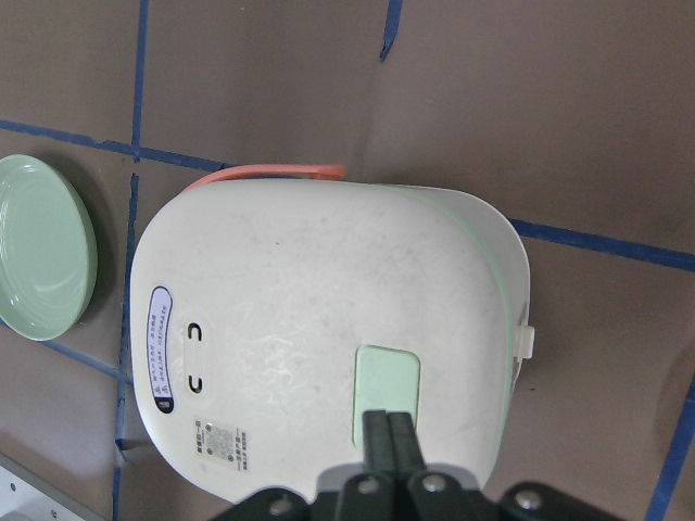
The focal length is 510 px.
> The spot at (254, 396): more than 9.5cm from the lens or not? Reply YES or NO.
YES
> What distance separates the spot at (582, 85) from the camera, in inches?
12.5in, roughly.
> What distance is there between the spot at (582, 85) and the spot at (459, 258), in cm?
approx 20.0cm
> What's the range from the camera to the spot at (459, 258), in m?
Its depth is about 0.188m.
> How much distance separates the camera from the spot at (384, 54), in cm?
Roughly 37.0cm from the viewpoint.
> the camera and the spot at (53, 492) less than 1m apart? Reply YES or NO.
YES
